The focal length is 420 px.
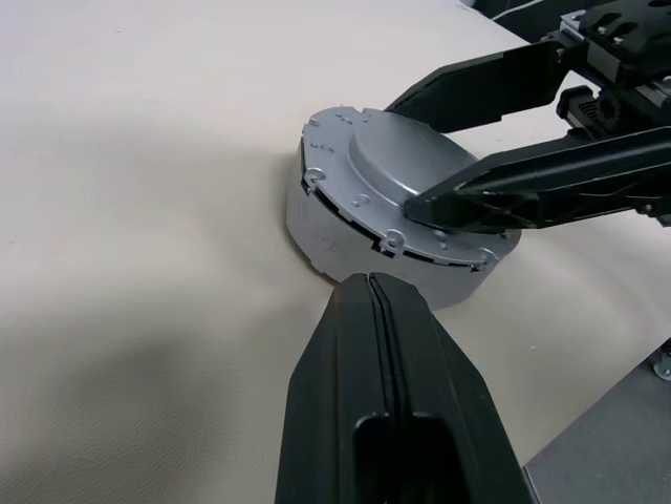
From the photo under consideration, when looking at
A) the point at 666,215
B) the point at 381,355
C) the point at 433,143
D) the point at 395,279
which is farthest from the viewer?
the point at 433,143

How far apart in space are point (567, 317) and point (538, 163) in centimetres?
9.7

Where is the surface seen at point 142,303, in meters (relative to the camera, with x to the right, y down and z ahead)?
(-0.058, 0.015, 0.123)

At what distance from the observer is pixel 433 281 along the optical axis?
136 mm

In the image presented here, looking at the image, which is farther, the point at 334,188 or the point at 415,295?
the point at 334,188

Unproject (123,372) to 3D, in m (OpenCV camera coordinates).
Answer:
(-0.056, 0.031, 0.107)

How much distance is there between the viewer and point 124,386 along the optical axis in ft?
0.344

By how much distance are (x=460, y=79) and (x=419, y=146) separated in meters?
0.034

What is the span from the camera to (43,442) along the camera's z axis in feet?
0.299

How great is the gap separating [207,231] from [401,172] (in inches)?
2.88

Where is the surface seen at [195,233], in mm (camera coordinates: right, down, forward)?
(-51, -7, 150)

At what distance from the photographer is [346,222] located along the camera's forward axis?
128 millimetres

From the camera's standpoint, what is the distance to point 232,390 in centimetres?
11.5

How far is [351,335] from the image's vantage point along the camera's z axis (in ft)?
0.218

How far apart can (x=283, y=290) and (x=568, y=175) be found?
0.095 meters

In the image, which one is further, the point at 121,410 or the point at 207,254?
the point at 207,254

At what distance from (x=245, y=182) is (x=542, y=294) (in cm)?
14.1

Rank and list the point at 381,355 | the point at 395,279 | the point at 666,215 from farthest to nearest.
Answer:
1. the point at 666,215
2. the point at 395,279
3. the point at 381,355

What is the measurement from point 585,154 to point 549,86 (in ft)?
0.241

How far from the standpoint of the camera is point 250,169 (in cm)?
18.5

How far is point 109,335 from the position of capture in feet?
0.369

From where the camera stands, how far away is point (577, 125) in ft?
0.505
